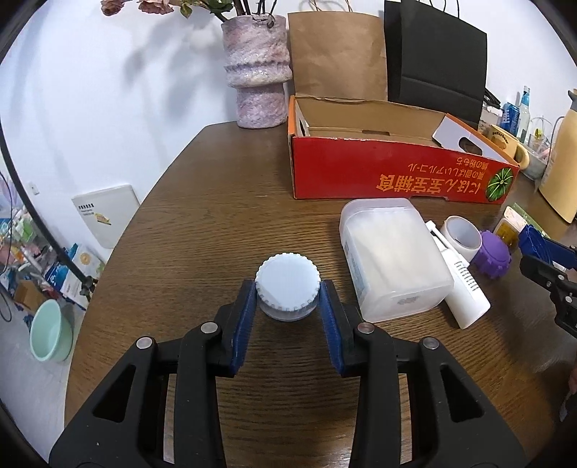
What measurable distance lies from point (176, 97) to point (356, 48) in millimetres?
434

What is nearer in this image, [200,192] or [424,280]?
[424,280]

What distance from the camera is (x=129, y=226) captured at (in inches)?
8.53

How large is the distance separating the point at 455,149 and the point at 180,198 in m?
0.457

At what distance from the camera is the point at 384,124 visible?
1.194ft

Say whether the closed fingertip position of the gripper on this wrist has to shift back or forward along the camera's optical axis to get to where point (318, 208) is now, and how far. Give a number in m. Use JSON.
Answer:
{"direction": "forward", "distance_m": 0.089}

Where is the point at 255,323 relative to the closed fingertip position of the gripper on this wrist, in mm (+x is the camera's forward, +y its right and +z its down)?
(5, -20, 28)

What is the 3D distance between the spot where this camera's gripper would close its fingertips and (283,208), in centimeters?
10.6

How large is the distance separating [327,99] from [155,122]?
45.4 centimetres

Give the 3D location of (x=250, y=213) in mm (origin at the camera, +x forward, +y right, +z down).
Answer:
(219, -36, -15)

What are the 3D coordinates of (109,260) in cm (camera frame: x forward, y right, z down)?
(17.9, -19.0, 3.4)

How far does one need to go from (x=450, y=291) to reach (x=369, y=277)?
0.224 feet

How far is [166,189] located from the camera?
10.48 inches

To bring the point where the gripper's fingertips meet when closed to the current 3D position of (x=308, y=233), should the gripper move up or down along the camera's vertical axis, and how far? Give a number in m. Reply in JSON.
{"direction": "up", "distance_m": 0.030}

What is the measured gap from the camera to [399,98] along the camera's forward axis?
1.149 feet

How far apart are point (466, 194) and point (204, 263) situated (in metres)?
0.304

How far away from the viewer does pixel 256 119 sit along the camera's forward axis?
395 millimetres

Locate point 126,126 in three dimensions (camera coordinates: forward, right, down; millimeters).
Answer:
(471, -467, -295)

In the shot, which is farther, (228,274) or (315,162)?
(315,162)

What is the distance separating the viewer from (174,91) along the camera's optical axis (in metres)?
0.427

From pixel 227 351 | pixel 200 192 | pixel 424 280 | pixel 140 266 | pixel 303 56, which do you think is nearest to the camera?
pixel 227 351

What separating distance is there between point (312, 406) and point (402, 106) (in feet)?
1.497

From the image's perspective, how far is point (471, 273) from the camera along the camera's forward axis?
14.7 cm

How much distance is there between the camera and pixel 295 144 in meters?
0.185

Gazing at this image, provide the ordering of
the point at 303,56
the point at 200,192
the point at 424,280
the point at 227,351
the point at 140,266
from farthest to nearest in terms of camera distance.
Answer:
1. the point at 303,56
2. the point at 200,192
3. the point at 140,266
4. the point at 424,280
5. the point at 227,351

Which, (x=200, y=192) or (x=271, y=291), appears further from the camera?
(x=200, y=192)

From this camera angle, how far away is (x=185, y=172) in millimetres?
298
